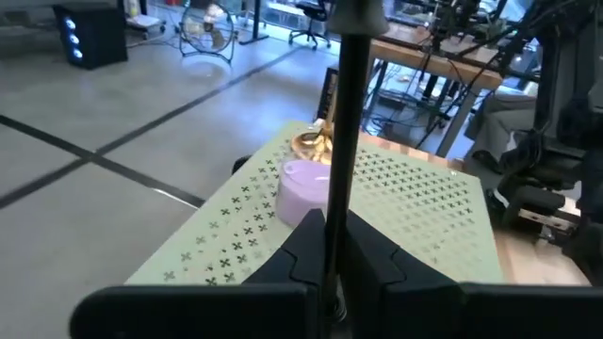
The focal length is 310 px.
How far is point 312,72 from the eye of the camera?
160.28 inches

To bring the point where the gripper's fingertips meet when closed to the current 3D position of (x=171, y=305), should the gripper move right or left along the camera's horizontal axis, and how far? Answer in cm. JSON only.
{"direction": "left", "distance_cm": 2.5}

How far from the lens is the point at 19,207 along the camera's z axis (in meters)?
1.513

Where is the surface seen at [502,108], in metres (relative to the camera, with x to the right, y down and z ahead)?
(1.322, -0.426, 2.005)

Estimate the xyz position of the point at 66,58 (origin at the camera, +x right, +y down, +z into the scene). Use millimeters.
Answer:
(-2500, -1203, 3180)

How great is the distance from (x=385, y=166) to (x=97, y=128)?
98.23 inches

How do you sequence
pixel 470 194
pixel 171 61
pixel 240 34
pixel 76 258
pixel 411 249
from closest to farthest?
pixel 411 249, pixel 470 194, pixel 76 258, pixel 171 61, pixel 240 34

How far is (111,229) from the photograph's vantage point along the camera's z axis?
149.6 centimetres

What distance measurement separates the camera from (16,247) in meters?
1.336

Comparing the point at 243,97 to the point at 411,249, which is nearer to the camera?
the point at 411,249

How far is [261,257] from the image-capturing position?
0.210 m

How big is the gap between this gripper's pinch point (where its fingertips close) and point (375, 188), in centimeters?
19.6

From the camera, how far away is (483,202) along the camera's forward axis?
0.991ft

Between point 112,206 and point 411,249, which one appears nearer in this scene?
point 411,249

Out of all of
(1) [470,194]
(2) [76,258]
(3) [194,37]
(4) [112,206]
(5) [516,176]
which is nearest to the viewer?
(1) [470,194]

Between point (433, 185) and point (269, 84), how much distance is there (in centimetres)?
336.2

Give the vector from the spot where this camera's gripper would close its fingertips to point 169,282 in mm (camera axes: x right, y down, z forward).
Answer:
(-92, 47, 74)

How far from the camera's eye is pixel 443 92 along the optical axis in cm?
296.5

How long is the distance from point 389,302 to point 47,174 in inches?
88.74

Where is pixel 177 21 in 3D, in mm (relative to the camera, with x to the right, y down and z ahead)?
(-1850, -2230, 4445)

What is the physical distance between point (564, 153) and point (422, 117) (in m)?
2.731

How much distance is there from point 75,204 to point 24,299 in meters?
0.555

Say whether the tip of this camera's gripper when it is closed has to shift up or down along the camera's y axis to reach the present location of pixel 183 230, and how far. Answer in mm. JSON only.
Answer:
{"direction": "down", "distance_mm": 22}

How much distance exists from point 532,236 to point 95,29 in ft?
12.612

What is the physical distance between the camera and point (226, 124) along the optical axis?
256.7 cm

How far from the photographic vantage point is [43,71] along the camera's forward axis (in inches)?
112.76

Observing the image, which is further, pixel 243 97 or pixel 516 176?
pixel 243 97
